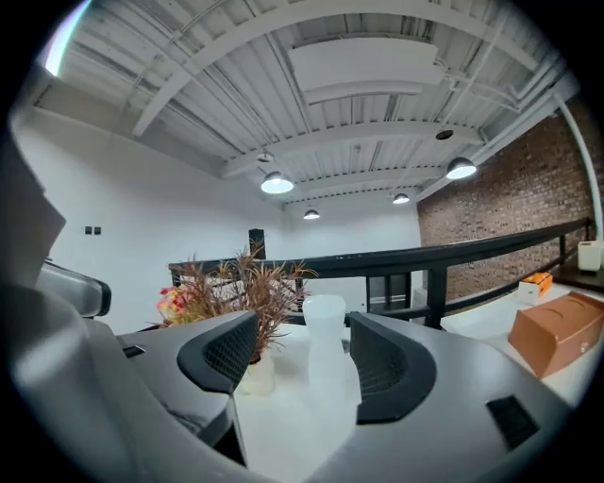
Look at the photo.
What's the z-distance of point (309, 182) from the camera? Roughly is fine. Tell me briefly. 5.3 m from the camera.
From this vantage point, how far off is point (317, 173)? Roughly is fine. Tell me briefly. Roughly 4.8 m.
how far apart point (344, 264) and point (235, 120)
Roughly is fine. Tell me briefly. roughly 3.3 m
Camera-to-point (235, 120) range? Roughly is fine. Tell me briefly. 2.2 m.
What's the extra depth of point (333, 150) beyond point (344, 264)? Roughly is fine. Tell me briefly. 3.0 m more distance.
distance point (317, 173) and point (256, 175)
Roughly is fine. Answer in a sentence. That's roughly 2.1 m.
